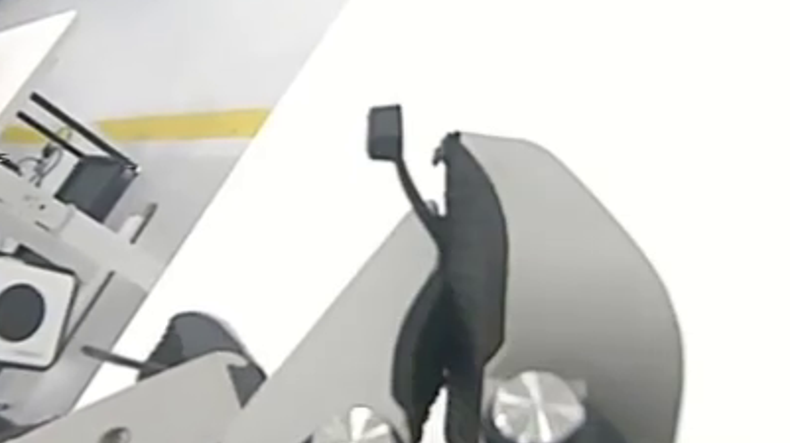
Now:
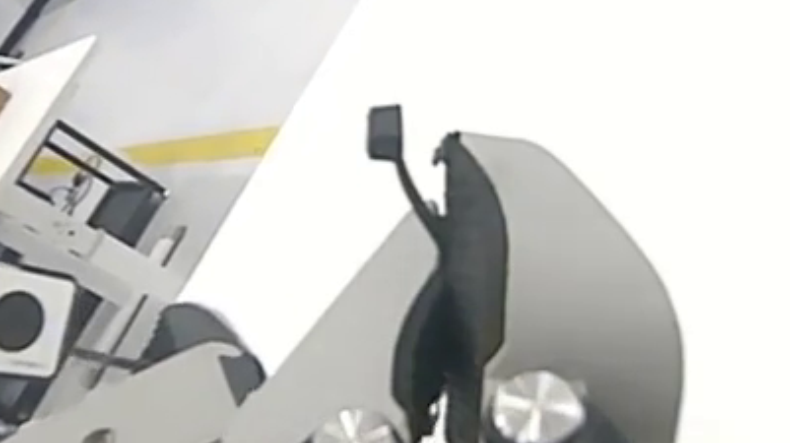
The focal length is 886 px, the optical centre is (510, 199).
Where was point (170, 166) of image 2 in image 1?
[142, 142]
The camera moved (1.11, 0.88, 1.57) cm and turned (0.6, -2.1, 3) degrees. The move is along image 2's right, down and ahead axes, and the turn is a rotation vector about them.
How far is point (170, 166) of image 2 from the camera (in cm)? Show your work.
Same point in image 1: (142, 142)
Lens distortion: small
Corrected for the turn = (142, 142) rotated by (-0.6, 2.1, -3) degrees = (177, 170)
Disparity in x = 177 - 170 = 7 px, too small to triangulate
Depth ≈ 284.5 cm
